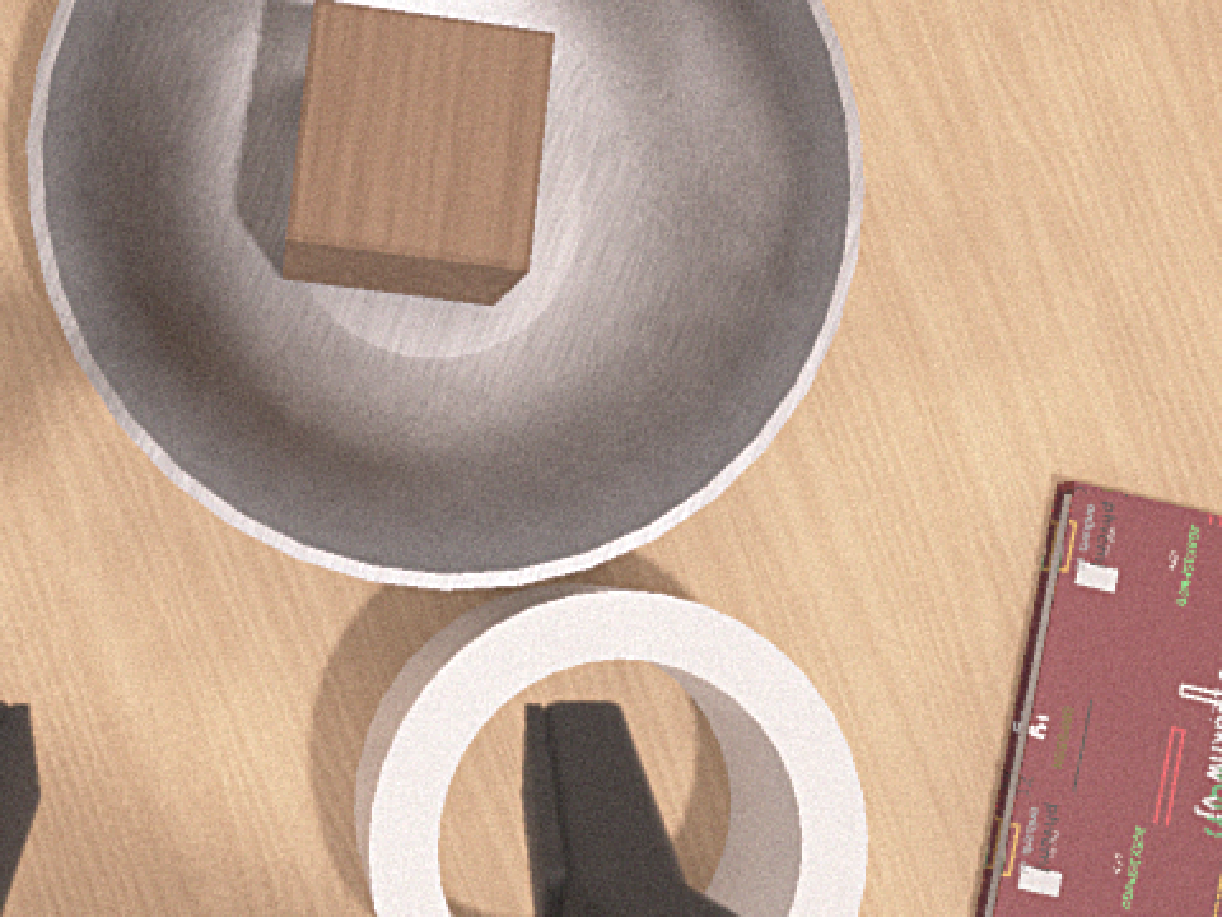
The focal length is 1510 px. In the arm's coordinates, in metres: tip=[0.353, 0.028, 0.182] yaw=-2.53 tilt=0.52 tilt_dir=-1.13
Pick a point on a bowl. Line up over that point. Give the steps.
Bowl: at (434, 393)
Spot straight below the gripper: (267, 610)
Error right in the image ≈ 0.039 m
Error up in the image ≈ 0.051 m
Image right, in the arm's axes = (cos(yaw), sin(yaw)) = (cos(-2.53), sin(-2.53)) = (-0.819, -0.574)
Image up, in the arm's axes = (-sin(yaw), cos(yaw)) = (0.574, -0.819)
Move = error right × image right + error up × image up = 0.039 × (-0.819, -0.574) + 0.051 × (0.574, -0.819) = (-0.003, -0.064) m
Goal = tip + move = (0.353, 0.028) + (-0.003, -0.064) = (0.350, -0.036) m
Distance to move = √((-0.003)² + (-0.064)²) = 0.064 m
Lined up to begin with (within 0.02 m)? 0.064 ≥ 0.02, so no
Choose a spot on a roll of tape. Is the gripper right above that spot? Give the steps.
Roll of tape: at (749, 711)
Spot straight below the gripper: (267, 610)
Error right in the image ≈ 0.100 m
Error up in the image ≈ -0.019 m
Image right, in the arm's axes = (cos(yaw), sin(yaw)) = (cos(-2.53), sin(-2.53)) = (-0.819, -0.574)
Image up, in the arm's axes = (-sin(yaw), cos(yaw)) = (0.574, -0.819)
Move = error right × image right + error up × image up = 0.100 × (-0.819, -0.574) + (-0.019) × (0.574, -0.819) = (-0.093, -0.042) m
Goal = tip + move = (0.353, 0.028) + (-0.093, -0.042) = (0.260, -0.014) m
Distance to move = √((-0.093)² + (-0.042)²) = 0.102 m
Lined up (within 0.02 m)? 0.102 ≥ 0.02, so no
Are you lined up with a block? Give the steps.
Block: at (418, 154)
Spot straight below the gripper: (267, 610)
Error right in the image ≈ 0.031 m
Error up in the image ≈ 0.094 m
Image right, in the arm's axes = (cos(yaw), sin(yaw)) = (cos(-2.53), sin(-2.53)) = (-0.819, -0.574)
Image up, in the arm's axes = (-sin(yaw), cos(yaw)) = (0.574, -0.819)
Move = error right × image right + error up × image up = 0.031 × (-0.819, -0.574) + 0.094 × (0.574, -0.819) = (0.029, -0.095) m
Goal = tip + move = (0.353, 0.028) + (0.029, -0.095) = (0.382, -0.067) m
Distance to move = √(0.029² + (-0.095)²) = 0.099 m
Lined up (within 0.02 m)? 0.099 ≥ 0.02, so no
